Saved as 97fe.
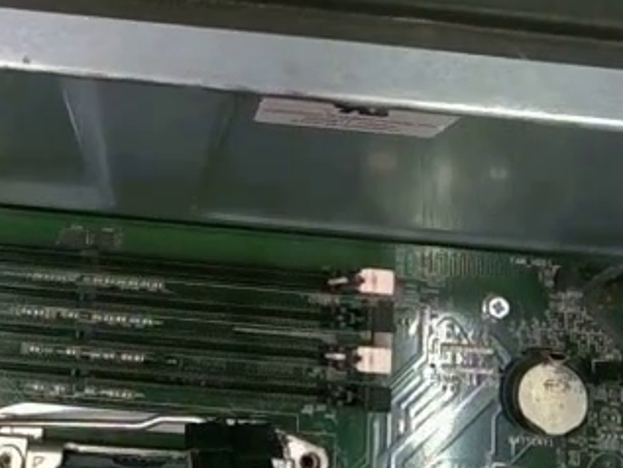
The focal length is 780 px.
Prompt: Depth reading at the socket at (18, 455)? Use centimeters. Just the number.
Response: 20.4

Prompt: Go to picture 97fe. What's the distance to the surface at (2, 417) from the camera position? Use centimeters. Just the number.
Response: 20.8

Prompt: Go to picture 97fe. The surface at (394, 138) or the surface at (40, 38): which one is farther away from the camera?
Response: surface at (394, 138)

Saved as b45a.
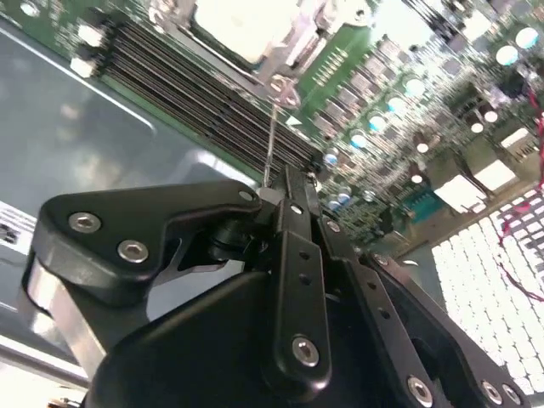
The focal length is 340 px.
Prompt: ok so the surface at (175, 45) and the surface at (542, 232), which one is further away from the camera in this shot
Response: surface at (175, 45)

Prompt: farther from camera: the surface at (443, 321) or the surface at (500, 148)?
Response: surface at (500, 148)

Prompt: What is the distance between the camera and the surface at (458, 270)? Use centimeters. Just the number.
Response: 18.1

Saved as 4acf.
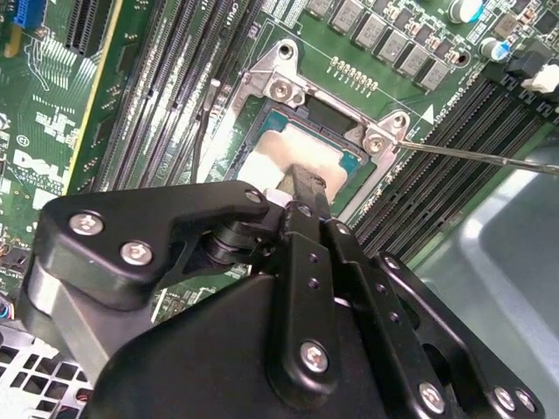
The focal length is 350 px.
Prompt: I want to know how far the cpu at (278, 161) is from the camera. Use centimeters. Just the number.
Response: 15.0

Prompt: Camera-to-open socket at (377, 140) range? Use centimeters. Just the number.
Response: 14.6

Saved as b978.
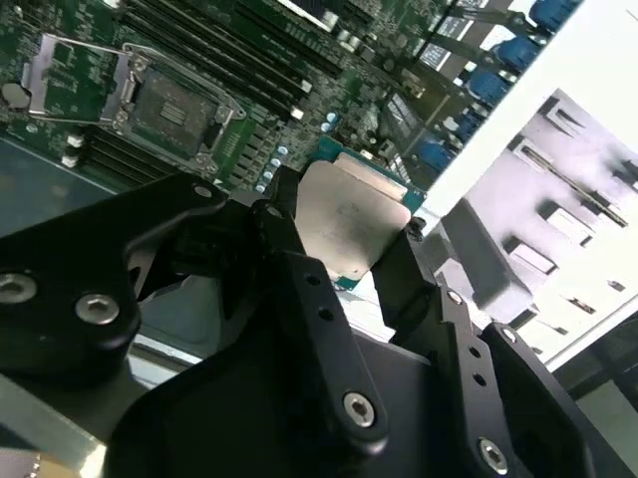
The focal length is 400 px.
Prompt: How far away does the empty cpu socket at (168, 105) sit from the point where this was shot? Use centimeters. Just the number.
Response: 31.9

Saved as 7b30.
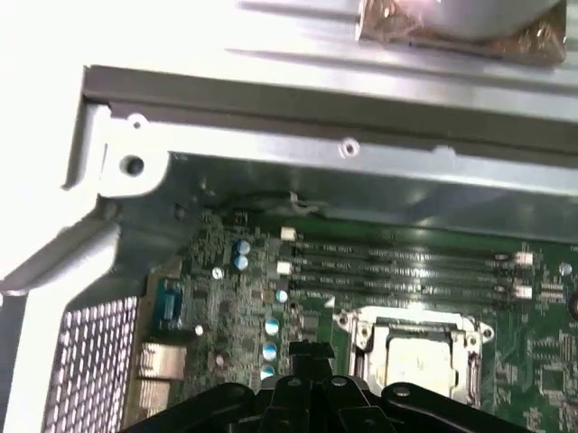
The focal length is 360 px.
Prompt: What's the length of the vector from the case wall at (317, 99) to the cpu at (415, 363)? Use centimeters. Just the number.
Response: 19.3

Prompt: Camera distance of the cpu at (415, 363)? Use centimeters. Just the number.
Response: 22.0

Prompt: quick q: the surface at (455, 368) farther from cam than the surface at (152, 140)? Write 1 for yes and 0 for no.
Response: 1

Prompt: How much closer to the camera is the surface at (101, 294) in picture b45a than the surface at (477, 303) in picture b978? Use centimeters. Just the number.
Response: 20.3

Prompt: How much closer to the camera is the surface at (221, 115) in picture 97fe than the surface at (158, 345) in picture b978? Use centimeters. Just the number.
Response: 12.9

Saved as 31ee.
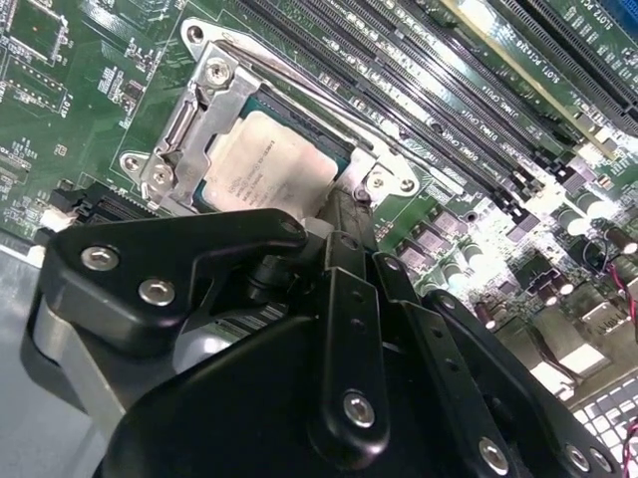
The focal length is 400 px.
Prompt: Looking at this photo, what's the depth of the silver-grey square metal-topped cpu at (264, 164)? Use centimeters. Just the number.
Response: 14.8

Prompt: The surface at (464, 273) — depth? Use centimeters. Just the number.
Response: 17.6

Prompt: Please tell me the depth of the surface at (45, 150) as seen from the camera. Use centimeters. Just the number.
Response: 15.5

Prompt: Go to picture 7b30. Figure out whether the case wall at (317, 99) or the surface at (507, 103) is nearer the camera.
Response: case wall at (317, 99)

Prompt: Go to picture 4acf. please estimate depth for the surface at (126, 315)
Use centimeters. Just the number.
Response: 6.6

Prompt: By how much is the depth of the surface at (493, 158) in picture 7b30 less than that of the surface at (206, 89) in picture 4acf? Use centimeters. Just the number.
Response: 5.3

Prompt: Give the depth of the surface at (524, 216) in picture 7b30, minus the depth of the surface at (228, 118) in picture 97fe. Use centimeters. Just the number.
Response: 5.0

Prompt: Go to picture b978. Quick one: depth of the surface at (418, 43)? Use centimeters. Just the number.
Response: 29.5

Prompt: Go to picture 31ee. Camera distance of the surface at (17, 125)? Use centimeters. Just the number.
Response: 15.0

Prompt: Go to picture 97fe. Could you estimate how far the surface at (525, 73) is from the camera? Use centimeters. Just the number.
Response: 8.6

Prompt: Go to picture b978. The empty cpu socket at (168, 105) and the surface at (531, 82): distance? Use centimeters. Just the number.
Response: 26.4

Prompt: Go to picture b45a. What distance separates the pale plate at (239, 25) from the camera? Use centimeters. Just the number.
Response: 16.8

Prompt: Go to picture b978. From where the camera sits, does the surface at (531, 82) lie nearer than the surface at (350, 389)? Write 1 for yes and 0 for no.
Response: 0

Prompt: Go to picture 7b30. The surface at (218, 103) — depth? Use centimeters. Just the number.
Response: 8.4

